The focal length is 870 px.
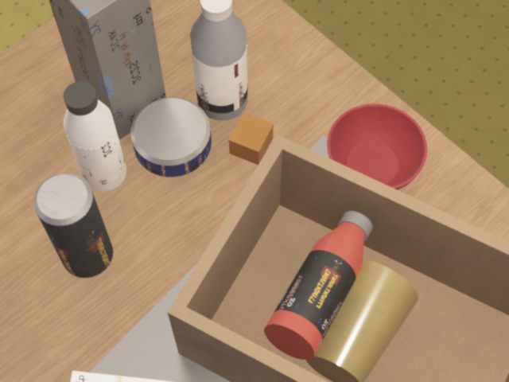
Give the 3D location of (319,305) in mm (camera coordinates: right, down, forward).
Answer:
(55, 97, 742)

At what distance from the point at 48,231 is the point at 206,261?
5.90 inches

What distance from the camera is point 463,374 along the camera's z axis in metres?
0.834

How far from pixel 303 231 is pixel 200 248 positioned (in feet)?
0.353

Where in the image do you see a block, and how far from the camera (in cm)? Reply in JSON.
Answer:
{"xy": [250, 138], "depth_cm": 92.6}

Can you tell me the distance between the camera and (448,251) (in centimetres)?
81.4

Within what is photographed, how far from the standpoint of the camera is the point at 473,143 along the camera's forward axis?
6.544 feet

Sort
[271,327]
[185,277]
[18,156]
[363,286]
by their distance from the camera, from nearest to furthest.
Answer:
1. [271,327]
2. [363,286]
3. [185,277]
4. [18,156]

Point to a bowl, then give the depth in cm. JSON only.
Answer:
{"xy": [378, 144], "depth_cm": 94.9}

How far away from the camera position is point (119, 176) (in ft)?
3.026

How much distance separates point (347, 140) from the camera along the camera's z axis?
3.092ft

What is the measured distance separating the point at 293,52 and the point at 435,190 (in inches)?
9.20

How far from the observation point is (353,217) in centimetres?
80.5

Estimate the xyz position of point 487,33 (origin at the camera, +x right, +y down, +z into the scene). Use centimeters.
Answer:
(57.3, -38.8, 213.9)

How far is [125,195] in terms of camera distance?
92.9 cm

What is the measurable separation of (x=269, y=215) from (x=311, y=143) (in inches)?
4.40

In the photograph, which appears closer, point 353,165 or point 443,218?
point 443,218

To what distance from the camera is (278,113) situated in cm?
97.6
